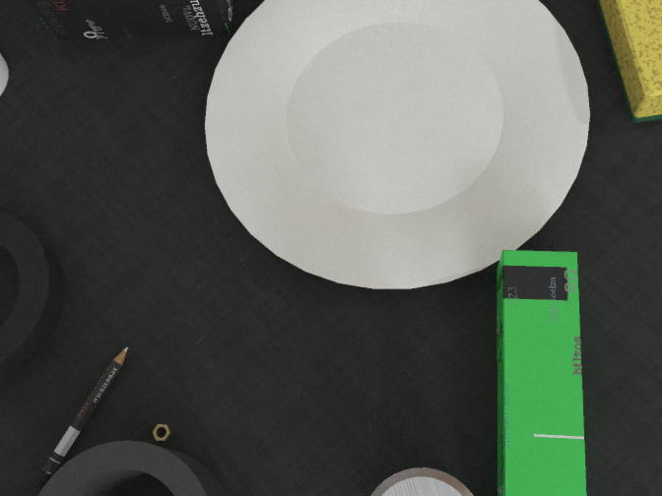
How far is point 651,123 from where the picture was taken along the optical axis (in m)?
0.52

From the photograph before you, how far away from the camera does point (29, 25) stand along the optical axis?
0.60 metres

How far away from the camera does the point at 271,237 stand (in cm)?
50.3

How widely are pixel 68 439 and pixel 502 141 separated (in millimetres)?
338

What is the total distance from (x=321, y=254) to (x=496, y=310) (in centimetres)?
11.6

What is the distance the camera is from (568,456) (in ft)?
1.36

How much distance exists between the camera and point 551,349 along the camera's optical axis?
0.43 m

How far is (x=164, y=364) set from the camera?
19.60 inches

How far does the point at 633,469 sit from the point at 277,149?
0.30m

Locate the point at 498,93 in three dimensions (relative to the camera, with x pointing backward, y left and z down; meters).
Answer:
(-0.532, -0.116, -0.107)

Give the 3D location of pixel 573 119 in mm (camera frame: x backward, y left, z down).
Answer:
(-508, -160, -85)

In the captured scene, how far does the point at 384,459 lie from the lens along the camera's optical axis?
1.518 ft

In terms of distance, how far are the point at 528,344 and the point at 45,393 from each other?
30.4cm

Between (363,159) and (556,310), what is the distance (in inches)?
6.57

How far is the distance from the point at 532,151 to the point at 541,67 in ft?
0.21

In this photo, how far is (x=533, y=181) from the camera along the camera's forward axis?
498 mm

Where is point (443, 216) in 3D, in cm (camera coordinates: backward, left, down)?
(-50.3, -7.3, -2.1)

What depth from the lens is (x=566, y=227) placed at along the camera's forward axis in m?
0.50
